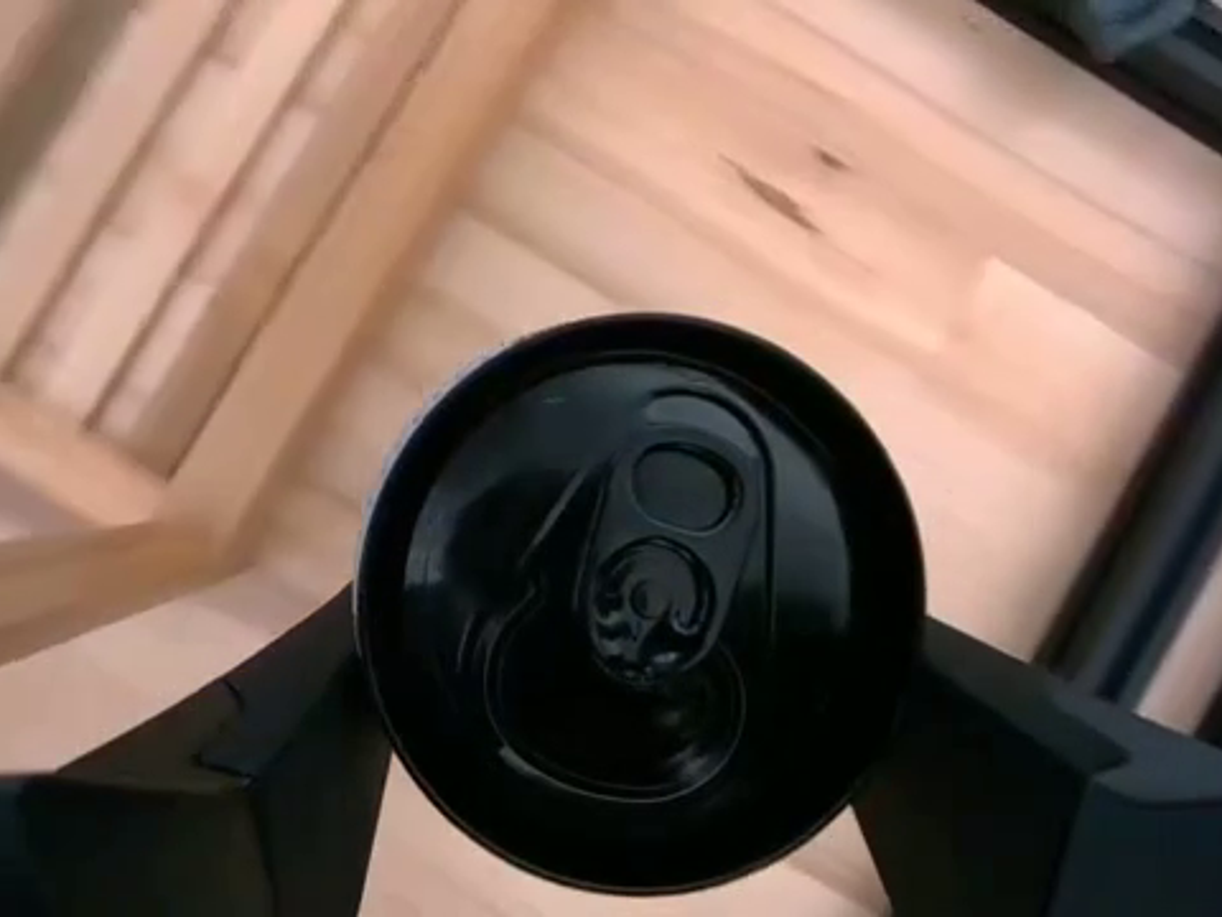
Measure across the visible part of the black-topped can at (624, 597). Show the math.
Real span: about 5.6 cm
Endpoints: (370, 519), (903, 684)
Span in pixels = sqrt((903 - 370)^2 + (684 - 519)^2) = 558 px
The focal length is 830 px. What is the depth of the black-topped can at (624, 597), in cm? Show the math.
Depth = focal length * real span / span in pixels = 830 * 5.6 / 558 = 8.3 cm
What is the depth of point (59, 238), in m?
0.227
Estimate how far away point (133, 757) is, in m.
0.062
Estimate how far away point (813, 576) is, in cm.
8.7
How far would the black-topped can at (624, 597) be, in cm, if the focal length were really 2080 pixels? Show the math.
Depth = focal length * real span / span in pixels = 2080 * 5.6 / 558 = 20.9 cm
